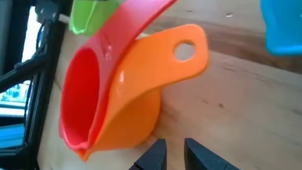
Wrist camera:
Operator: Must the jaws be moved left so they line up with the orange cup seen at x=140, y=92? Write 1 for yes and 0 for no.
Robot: 1
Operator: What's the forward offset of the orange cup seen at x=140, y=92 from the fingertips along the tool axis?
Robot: 0.010 meters
